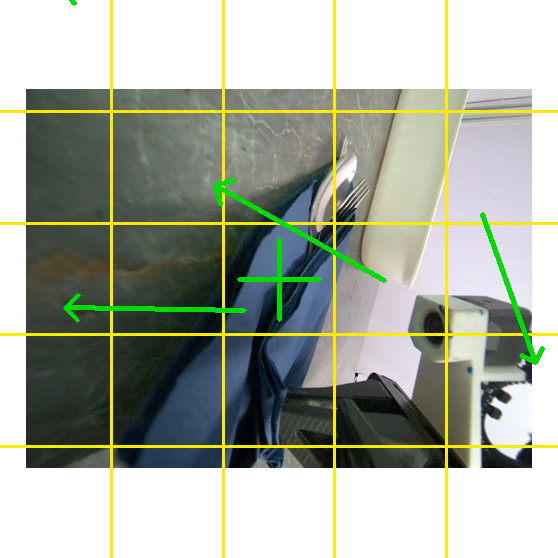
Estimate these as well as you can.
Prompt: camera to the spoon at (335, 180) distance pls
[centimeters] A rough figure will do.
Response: about 13 centimeters

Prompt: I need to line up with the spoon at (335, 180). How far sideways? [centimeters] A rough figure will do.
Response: right 4 centimeters

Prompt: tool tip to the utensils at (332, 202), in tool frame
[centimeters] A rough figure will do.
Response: right 4 centimeters, then up 7 centimeters, then forward 8 centimeters

